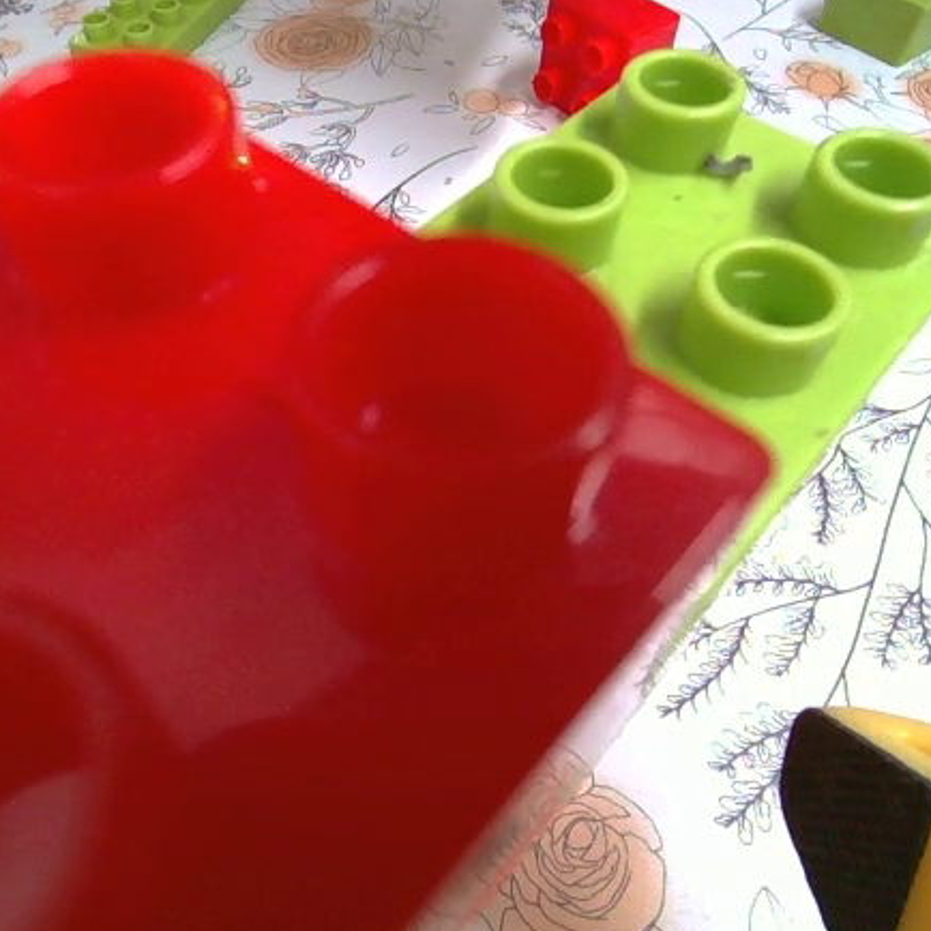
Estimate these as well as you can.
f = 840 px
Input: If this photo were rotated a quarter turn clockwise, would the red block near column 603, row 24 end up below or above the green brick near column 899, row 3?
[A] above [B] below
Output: A
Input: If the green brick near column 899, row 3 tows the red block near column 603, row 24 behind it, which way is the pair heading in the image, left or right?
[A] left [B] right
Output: B
